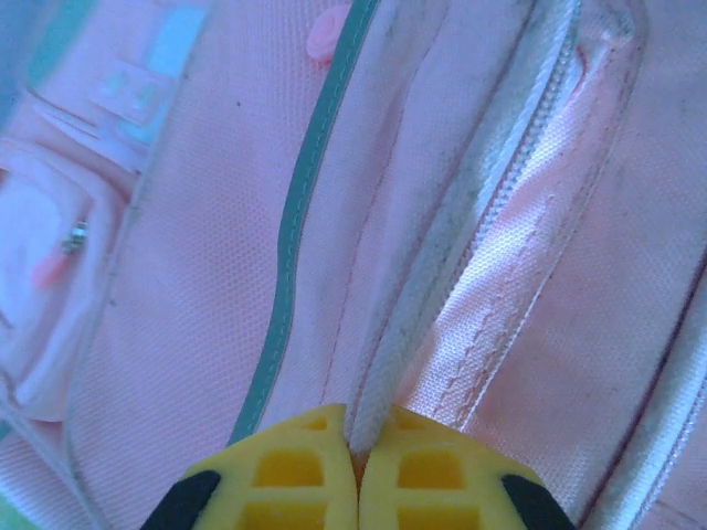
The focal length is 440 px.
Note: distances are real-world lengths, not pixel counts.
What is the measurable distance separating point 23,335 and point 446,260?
0.769 feet

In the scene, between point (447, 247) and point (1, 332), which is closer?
point (447, 247)

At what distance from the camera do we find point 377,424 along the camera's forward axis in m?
0.07

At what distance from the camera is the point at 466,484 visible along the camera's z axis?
6.2 cm

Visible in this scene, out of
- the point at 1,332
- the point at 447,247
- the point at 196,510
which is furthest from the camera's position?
the point at 1,332

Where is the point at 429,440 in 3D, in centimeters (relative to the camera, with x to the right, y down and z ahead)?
(1.3, 3.0, 7.3)

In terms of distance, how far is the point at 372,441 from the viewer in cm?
7.2

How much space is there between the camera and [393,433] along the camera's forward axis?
0.08 metres

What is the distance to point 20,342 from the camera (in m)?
0.22

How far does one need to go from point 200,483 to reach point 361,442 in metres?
0.03

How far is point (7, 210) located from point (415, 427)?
0.26 meters

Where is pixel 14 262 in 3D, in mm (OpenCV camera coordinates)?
(-177, -1, 225)

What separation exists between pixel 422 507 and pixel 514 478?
1.5 cm

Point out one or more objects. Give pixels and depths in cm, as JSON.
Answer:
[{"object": "backpack", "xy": [370, 403], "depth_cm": 7.4}]

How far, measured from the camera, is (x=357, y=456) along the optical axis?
2.72 inches

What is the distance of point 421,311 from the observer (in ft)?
0.24

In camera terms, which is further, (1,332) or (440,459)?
(1,332)

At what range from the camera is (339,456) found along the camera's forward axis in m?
0.07
